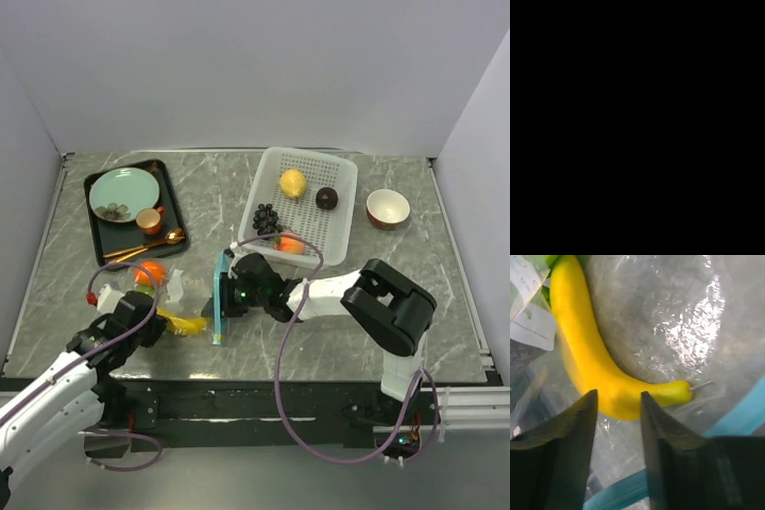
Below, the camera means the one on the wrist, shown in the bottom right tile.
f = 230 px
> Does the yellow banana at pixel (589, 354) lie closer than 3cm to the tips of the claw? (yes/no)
no
